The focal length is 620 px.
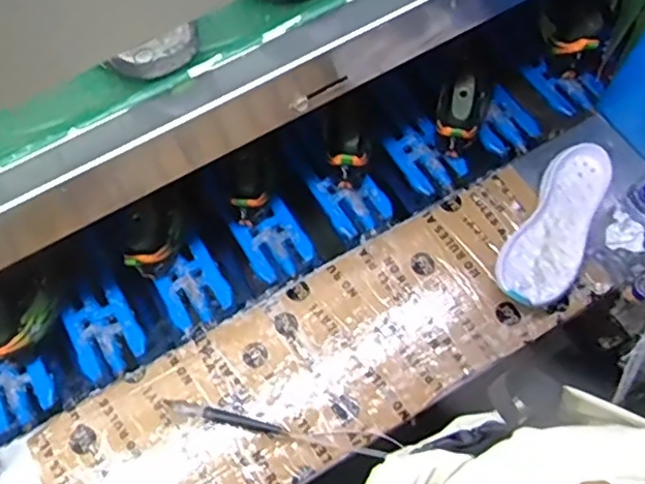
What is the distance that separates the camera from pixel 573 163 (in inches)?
37.74

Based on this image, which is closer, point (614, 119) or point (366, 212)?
point (366, 212)

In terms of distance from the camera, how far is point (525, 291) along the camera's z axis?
2.805ft

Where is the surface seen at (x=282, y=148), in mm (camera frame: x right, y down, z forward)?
(-66, -154, 1015)

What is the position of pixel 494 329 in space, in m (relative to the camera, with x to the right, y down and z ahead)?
(0.241, 0.122, 0.874)

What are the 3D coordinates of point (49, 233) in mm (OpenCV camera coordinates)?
(-422, -13, 938)

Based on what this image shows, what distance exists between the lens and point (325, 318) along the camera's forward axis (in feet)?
2.89

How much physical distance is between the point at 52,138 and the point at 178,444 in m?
0.45

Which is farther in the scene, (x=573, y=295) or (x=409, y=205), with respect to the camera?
(x=409, y=205)

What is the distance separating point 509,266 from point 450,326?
118mm

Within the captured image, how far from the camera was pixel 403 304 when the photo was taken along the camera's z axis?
889mm

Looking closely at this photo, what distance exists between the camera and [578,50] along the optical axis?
1.03 metres

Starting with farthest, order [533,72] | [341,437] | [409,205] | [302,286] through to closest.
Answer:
1. [409,205]
2. [533,72]
3. [302,286]
4. [341,437]

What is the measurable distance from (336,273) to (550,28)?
586 mm

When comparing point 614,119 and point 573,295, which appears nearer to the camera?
point 573,295

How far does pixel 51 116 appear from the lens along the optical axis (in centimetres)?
54.8

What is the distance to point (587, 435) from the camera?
0.45m

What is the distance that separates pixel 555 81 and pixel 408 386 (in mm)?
629

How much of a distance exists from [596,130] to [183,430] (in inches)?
30.97

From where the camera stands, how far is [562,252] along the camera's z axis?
90.2 centimetres

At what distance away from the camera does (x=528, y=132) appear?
3.543 ft

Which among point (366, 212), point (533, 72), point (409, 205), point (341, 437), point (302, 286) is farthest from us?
point (409, 205)

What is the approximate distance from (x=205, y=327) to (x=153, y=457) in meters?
0.19
